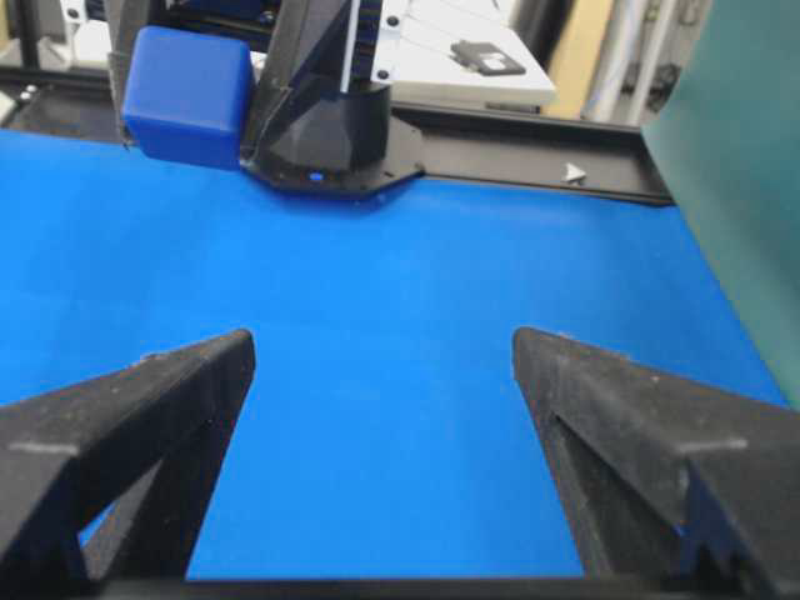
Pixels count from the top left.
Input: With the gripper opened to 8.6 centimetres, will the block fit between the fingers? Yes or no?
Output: Yes.
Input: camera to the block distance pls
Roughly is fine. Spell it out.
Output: Twenty-eight centimetres.
